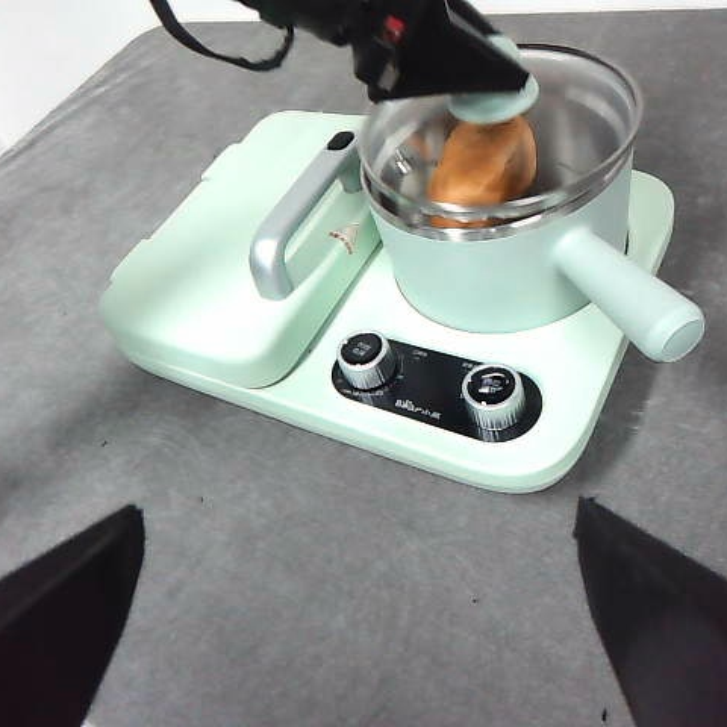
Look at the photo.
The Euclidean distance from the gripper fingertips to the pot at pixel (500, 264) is 27.7 centimetres.
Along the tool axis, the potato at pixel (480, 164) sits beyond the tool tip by 31.4 centimetres.
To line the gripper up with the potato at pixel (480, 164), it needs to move 7.2 centimetres right.
